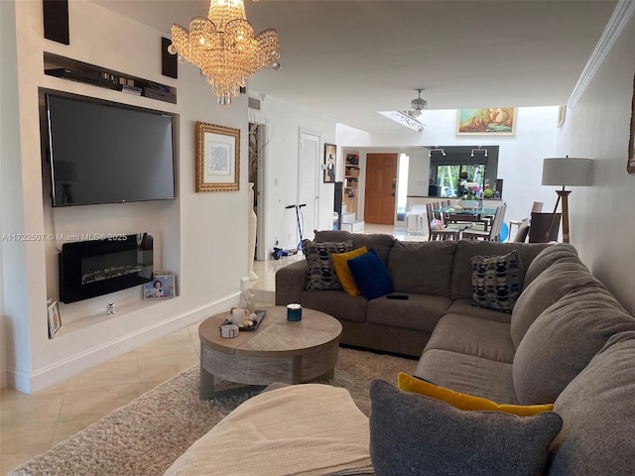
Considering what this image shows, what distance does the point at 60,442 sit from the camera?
93.9 inches

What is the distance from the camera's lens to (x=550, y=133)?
32.7 ft

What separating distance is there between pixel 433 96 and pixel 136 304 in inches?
186

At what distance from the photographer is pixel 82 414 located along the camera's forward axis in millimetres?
2688

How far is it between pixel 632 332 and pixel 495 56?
344 centimetres

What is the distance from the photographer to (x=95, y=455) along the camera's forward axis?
88.8 inches

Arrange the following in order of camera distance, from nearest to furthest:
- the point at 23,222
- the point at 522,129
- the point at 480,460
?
the point at 480,460 < the point at 23,222 < the point at 522,129

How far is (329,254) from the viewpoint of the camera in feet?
12.9

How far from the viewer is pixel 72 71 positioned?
2.98 m

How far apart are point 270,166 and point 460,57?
3.37 meters

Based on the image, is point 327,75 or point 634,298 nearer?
point 634,298

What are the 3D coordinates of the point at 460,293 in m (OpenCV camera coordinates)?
(1.16, 0.45, 3.75)

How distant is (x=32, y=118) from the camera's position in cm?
279

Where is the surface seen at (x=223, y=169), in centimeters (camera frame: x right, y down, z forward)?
(-92, -68, 454)

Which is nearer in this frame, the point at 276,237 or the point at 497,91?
the point at 497,91

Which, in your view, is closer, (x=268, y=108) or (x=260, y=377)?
(x=260, y=377)

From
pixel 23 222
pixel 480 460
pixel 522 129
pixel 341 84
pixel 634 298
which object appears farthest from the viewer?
pixel 522 129

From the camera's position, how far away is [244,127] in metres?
4.91

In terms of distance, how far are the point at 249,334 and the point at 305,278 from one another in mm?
1219

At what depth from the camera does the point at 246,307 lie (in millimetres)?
3045

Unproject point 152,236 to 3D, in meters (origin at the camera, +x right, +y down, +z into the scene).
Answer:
(-1.42, -0.01, 3.98)

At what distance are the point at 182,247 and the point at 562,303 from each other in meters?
3.05

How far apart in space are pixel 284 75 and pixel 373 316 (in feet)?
9.86
